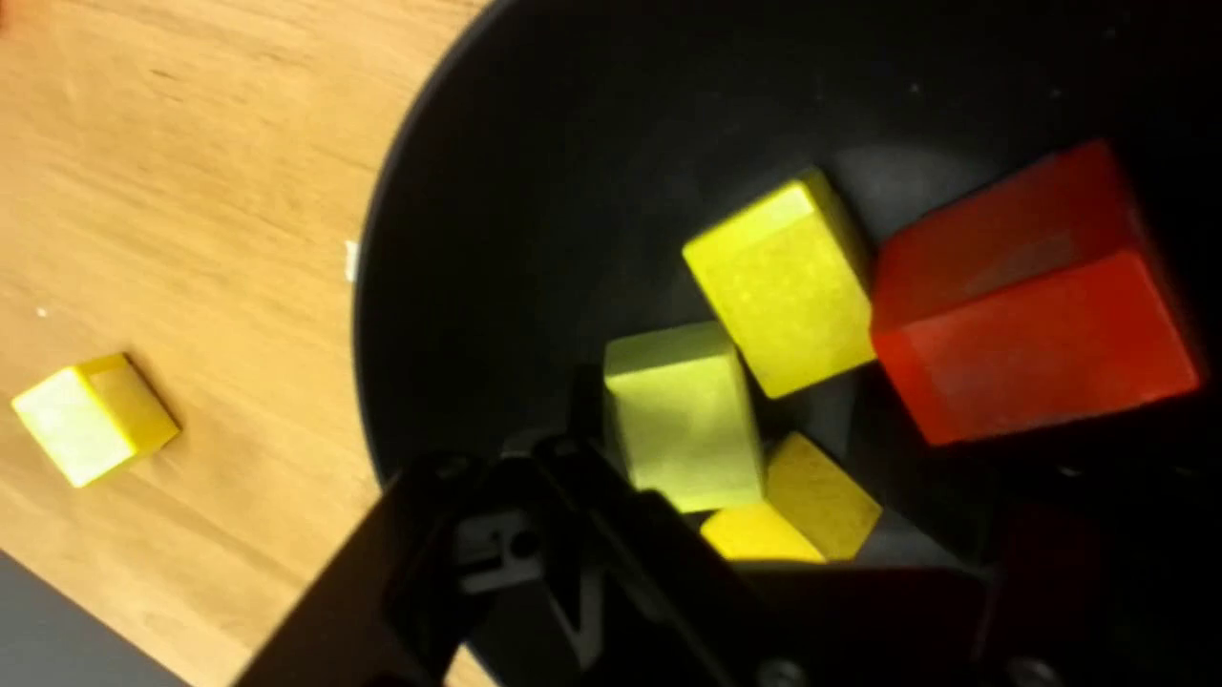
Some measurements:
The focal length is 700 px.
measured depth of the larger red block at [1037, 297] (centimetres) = 10.2
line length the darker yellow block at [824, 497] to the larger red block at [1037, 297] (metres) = 0.076
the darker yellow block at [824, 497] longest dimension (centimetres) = 2.9
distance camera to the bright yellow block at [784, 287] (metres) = 0.138
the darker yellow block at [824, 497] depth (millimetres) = 164
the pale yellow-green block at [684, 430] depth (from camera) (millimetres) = 153
